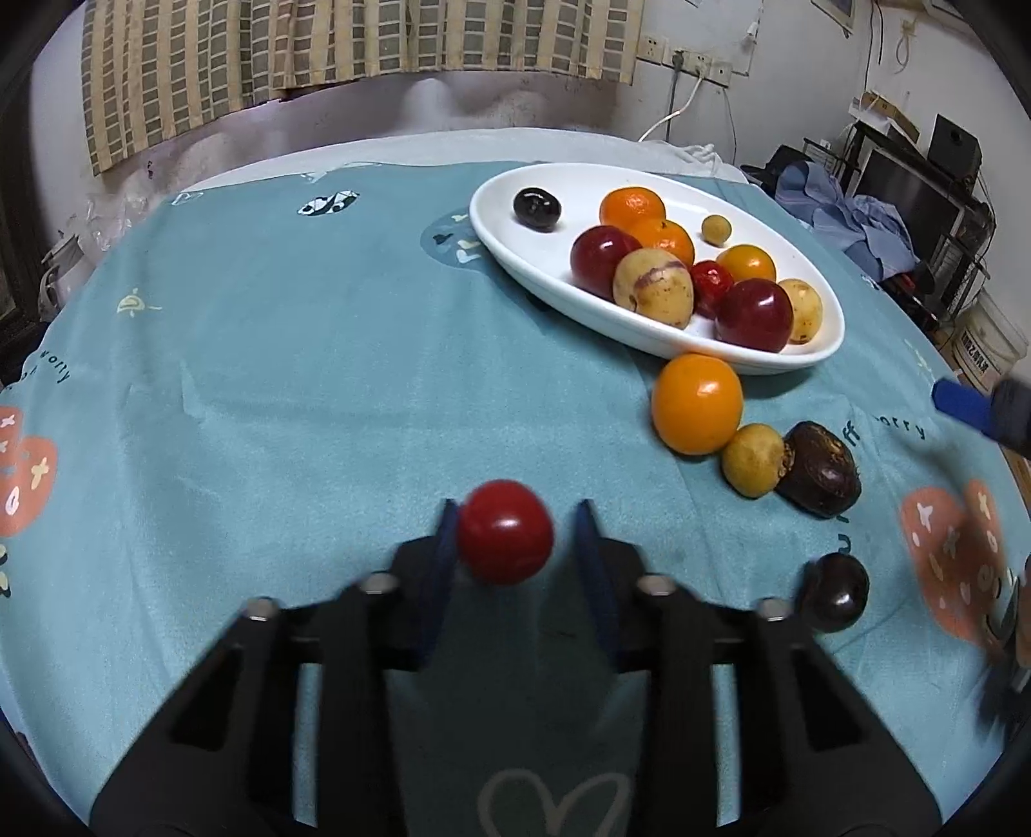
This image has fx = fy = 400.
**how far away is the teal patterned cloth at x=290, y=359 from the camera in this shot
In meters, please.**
About 0.163 meters.

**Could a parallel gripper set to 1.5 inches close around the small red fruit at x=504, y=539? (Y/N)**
Y.

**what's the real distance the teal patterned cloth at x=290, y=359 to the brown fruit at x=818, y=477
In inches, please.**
About 9.3 inches.

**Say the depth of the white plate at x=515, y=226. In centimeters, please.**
About 23.9 centimeters.

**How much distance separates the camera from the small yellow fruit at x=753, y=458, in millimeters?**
About 128 millimeters.

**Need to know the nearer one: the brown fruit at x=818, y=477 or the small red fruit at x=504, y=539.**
The small red fruit.

